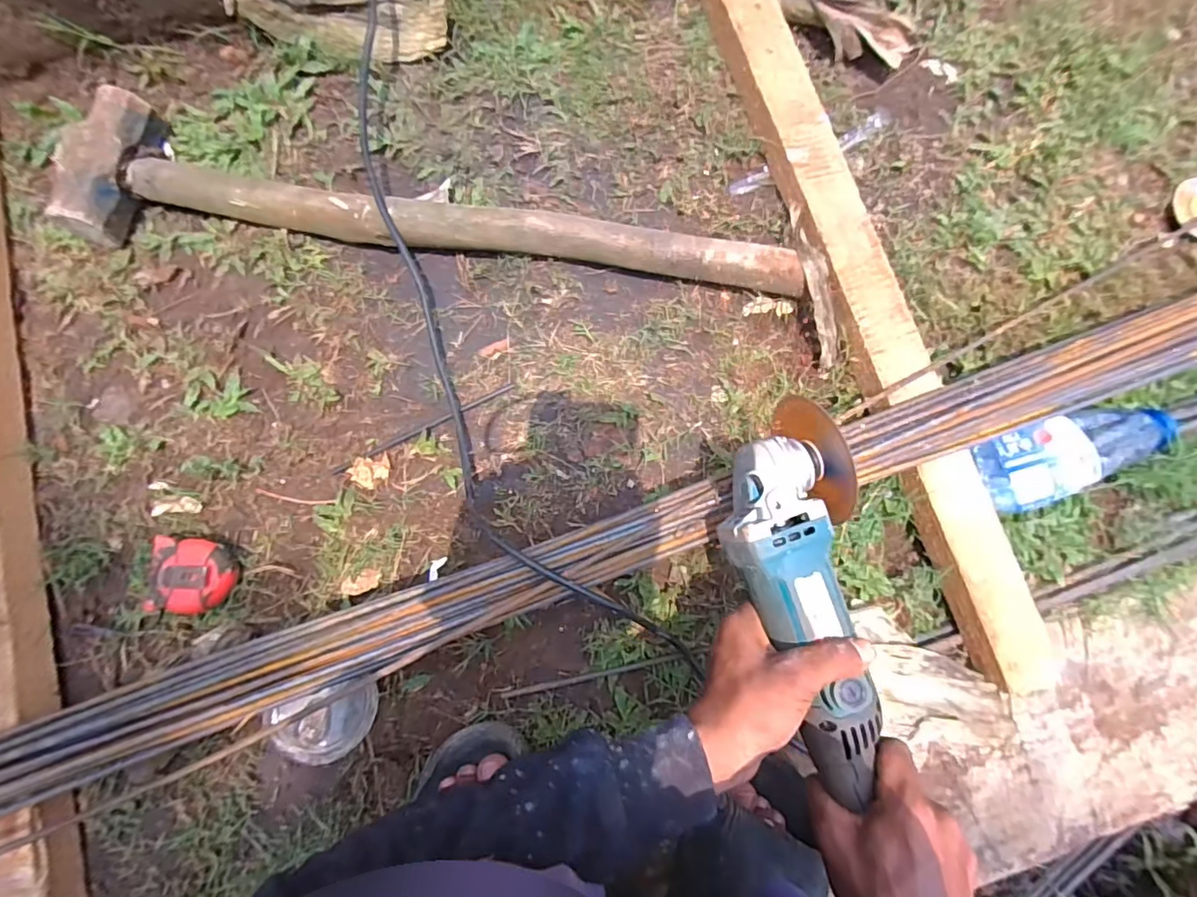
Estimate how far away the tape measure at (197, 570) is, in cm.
45.6
